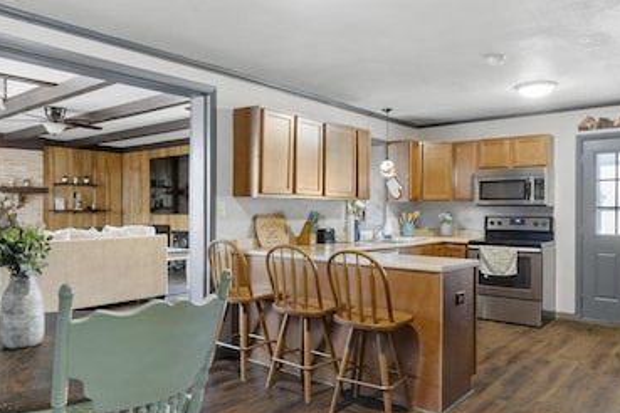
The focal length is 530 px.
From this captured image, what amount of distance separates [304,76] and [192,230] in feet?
5.40

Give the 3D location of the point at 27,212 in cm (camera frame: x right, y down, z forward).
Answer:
(-491, 10, 863)

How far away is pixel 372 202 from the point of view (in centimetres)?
664

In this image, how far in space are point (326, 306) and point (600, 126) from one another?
417 cm

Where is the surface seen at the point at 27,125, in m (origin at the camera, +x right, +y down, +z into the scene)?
(-4.31, -1.25, 7.62)

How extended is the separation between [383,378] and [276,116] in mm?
2303

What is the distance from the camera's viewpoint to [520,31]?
12.0 ft

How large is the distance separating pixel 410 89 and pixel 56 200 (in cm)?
681

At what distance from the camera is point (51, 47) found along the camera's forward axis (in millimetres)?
3042

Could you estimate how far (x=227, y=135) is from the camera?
4.37 m

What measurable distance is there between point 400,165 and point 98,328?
590 centimetres

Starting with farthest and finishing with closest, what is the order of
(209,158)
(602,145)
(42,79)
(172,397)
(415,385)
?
(602,145) → (42,79) → (209,158) → (415,385) → (172,397)

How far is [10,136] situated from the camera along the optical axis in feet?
27.2

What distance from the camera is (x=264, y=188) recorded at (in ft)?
14.1

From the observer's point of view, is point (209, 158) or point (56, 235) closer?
point (209, 158)

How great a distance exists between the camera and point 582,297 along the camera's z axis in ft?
20.1

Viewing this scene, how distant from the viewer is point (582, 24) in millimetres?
3558

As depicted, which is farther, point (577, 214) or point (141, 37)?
point (577, 214)

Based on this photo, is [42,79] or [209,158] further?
[42,79]

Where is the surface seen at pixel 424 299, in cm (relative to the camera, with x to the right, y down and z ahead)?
(66, 56, 327)

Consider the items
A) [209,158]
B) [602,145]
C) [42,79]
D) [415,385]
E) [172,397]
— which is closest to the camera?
[172,397]

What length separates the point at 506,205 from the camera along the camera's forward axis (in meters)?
6.58

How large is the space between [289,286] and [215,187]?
1.00 m
